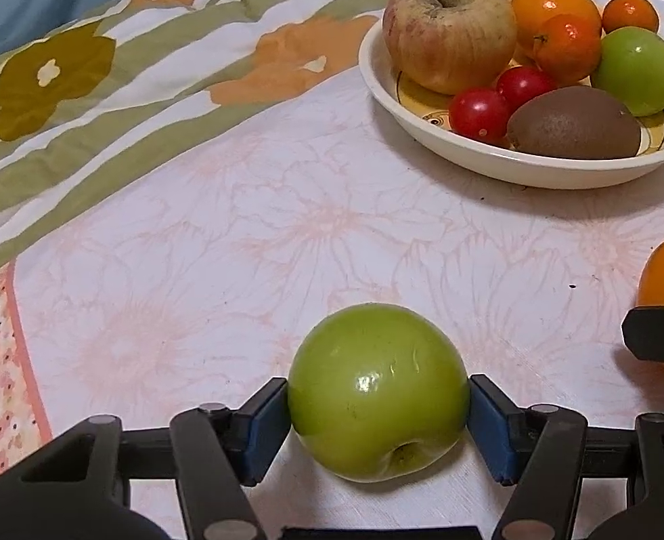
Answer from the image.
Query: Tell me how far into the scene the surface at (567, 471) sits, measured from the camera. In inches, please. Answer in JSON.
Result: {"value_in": 2.9}
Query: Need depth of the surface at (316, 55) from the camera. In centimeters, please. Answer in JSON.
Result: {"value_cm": 66.2}
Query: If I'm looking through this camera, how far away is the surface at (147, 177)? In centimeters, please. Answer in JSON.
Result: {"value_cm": 28.0}
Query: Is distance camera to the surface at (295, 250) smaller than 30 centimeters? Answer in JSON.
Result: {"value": true}
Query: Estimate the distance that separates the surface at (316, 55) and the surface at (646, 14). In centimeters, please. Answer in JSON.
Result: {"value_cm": 49.8}
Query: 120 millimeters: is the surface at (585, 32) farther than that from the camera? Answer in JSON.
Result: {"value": true}
